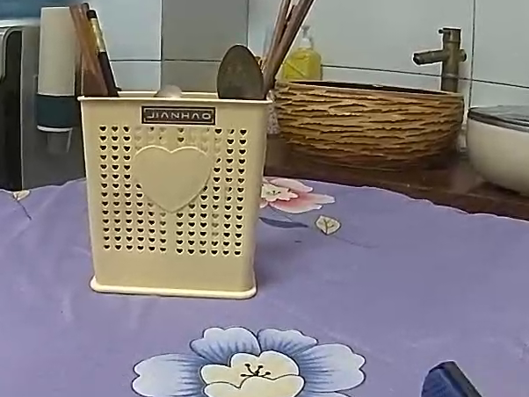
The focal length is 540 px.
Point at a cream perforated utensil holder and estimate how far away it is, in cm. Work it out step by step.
Position in the image: (170, 169)
Opposite edges: (87, 190), (259, 197)
Apparent size = √((259 - 87)² + (197 - 190)²) = 172 px
Actual size ≈ 13.0 cm
Distance = focal length · actual size / apparent size = 540 · 13.0 / 172 = 40.8 cm
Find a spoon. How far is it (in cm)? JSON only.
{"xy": [239, 75], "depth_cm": 40.0}
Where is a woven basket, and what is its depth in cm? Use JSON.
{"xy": [371, 126], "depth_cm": 88.3}
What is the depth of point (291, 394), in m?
0.294
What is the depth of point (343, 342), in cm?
35.0
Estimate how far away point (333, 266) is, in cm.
48.3
